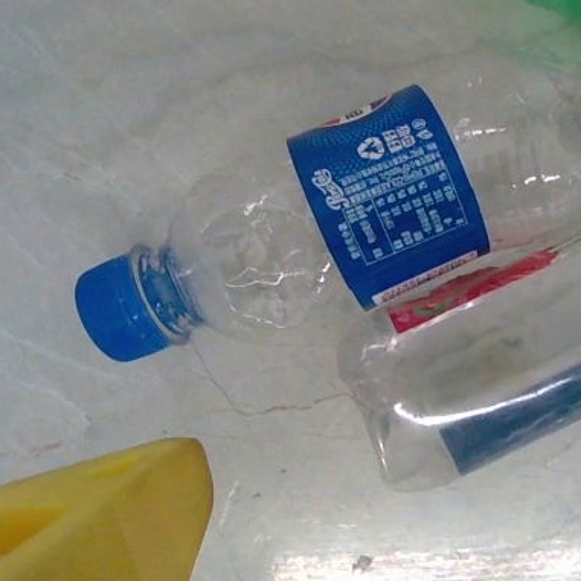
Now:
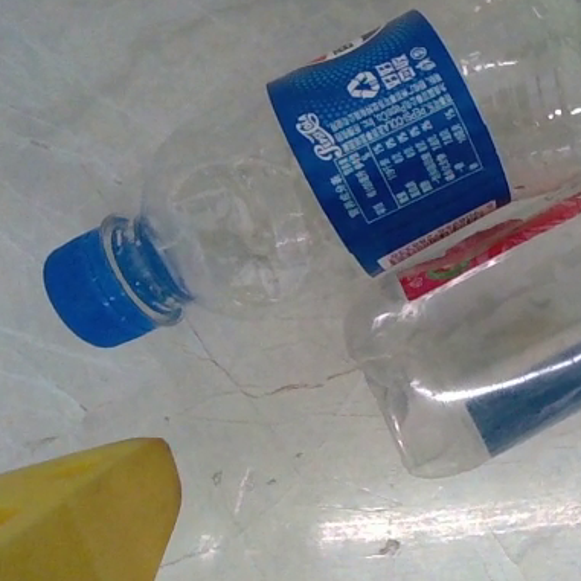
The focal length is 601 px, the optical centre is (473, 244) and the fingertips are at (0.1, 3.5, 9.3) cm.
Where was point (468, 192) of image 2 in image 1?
[454, 243]
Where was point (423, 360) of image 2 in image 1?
[406, 386]
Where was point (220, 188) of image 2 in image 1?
[243, 227]
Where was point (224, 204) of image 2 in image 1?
[244, 241]
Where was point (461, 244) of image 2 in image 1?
[444, 286]
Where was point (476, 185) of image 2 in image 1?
[461, 237]
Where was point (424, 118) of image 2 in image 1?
[421, 179]
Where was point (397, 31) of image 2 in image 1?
[401, 103]
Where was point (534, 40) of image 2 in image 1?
[515, 117]
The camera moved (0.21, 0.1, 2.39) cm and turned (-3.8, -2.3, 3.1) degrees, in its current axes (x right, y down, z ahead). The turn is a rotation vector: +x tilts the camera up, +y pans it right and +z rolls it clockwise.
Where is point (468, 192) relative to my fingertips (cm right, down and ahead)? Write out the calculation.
Same point in image 1: (454, 243)
Lens distortion: small
Without the rotation = (454, 243) rotated by (3.8, 2.3, -3.1) degrees = (477, 203)
Disparity in y = 203 - 192 = 11 px
Pixels from centre = 203 - 244 = -41 px
Depth = (focal length · move down - pixels from centre · move ahead) / disparity = (601 · 0.1 - (-41) · 2.39) / 11 = (60.1 - (-97.99)) / 11 = 158.09 / 11 = 14.4 cm
Right of the camera = (x - centre x) · depth / focal length = (468 - 473) · 14.4 / 601 = -0.1 cm
Down from the camera = (y - centre y) · depth / focal length = (192 - 244) · 14.4 / 601 = -1.2 cm
Offset = (right, down, depth) - fingertips = (-0.1, -1.2, 14.4) - (0.1, 3.5, 9.3) = (-0.2, -4.7, 5.1) cm
Would closing now pinch that exact spot? no
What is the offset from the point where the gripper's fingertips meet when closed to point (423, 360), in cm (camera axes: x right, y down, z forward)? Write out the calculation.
Same point in image 1: (406, 386)
Lens distortion: small, but the parallax is too slight for a reliable depth
Depth ≈ 14.1 cm
Right of the camera = (x - centre x) · depth / focal length = (423 - 473) · 14.1 / 601 = -1.2 cm
Down from the camera = (y - centre y) · depth / focal length = (360 - 244) · 14.1 / 601 = 2.7 cm
Offset = (right, down, depth) - fingertips = (-1.2, 2.7, 14.1) - (0.1, 3.5, 9.3) = (-1.3, -0.8, 4.8) cm
Would closing now pinch that exact spot? no
